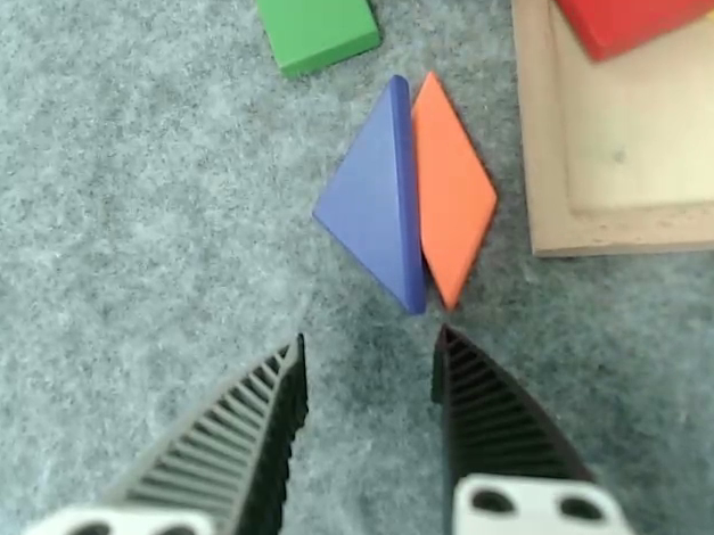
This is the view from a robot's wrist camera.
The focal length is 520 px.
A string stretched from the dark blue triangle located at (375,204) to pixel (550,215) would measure 5 cm.
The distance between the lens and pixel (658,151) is 15 cm.
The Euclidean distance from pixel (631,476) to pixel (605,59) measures 12 cm.
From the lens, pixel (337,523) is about 15 cm away.
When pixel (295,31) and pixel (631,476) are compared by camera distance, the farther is pixel (295,31).
